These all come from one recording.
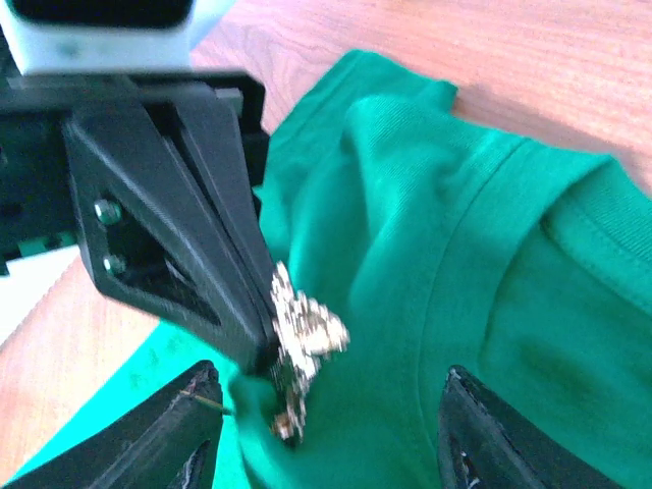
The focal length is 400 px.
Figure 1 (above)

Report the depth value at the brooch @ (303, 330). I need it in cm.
approx. 8.4 centimeters

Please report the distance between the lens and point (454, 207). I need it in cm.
approx. 13.6 centimeters

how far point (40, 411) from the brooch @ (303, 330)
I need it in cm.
approx. 27.6 centimeters

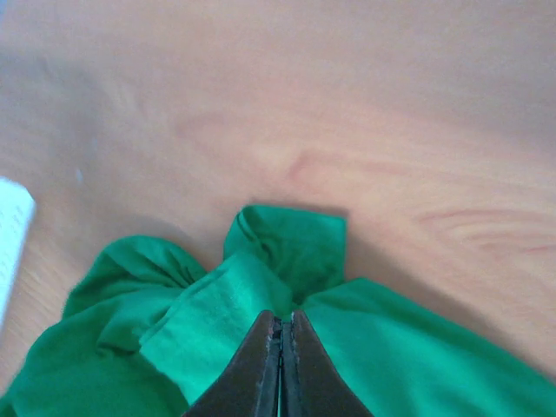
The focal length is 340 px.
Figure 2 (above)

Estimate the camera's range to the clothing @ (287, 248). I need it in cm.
approx. 22.8 centimeters

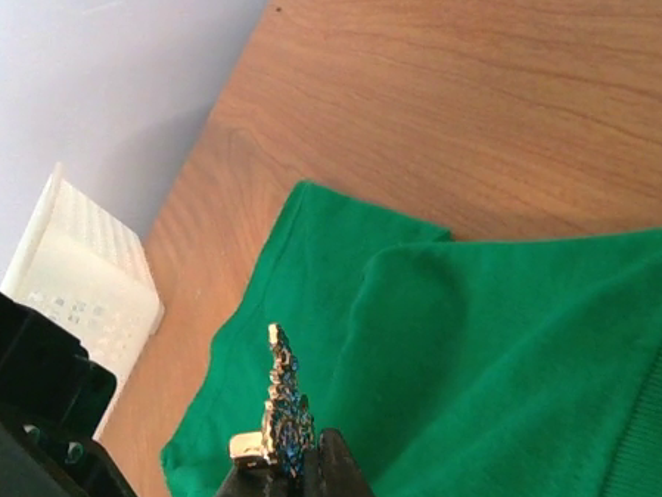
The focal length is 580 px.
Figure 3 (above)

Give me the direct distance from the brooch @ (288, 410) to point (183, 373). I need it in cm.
approx. 27.6 centimeters

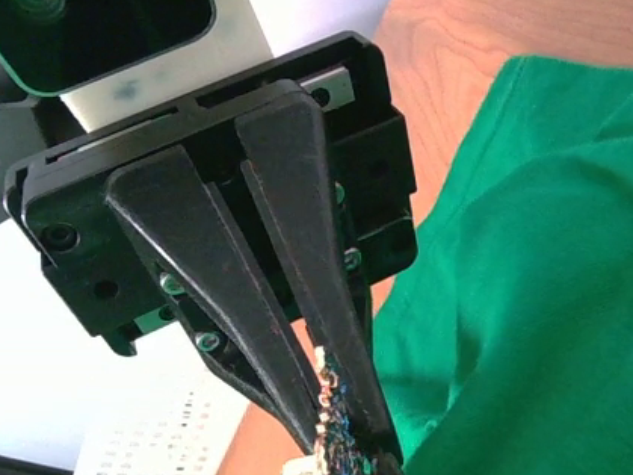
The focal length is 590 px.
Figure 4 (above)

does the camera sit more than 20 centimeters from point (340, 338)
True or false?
false

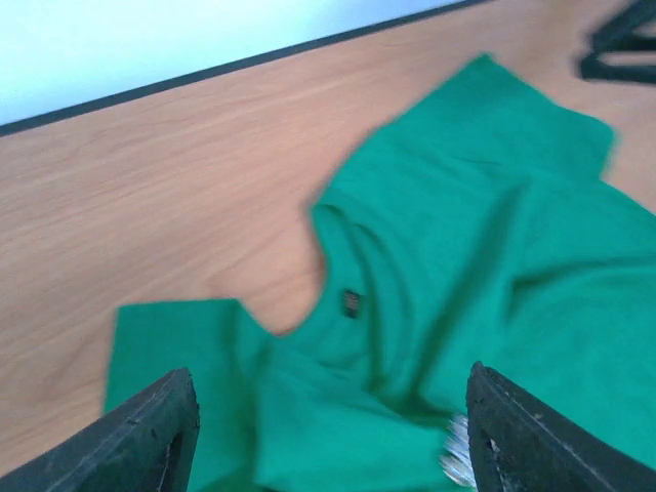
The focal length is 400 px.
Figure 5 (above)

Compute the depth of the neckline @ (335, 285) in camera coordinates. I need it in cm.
approx. 28.4 centimeters

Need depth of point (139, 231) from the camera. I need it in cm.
approx. 28.9 centimeters

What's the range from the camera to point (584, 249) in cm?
approx. 33.7 centimeters

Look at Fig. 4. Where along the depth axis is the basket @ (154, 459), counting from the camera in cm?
approx. 43.5 centimeters

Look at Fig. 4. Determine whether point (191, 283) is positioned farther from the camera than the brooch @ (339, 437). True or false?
true

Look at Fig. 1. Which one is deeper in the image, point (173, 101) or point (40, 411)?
point (40, 411)

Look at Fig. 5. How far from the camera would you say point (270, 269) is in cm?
approx. 28.9 centimeters

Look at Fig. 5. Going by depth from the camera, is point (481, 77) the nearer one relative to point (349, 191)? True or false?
false

